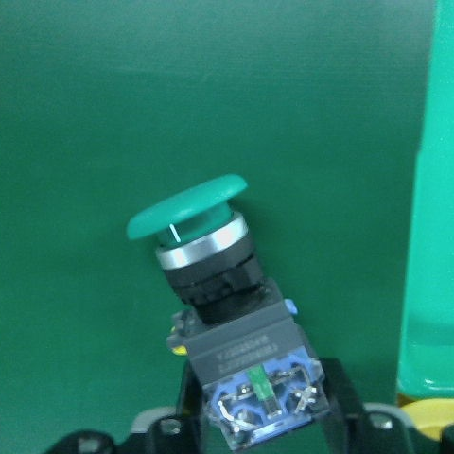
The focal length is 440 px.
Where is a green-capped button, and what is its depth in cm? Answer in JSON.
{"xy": [195, 212], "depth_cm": 13.0}
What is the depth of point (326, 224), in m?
0.156
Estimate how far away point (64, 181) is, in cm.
14.9
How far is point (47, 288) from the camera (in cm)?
15.3
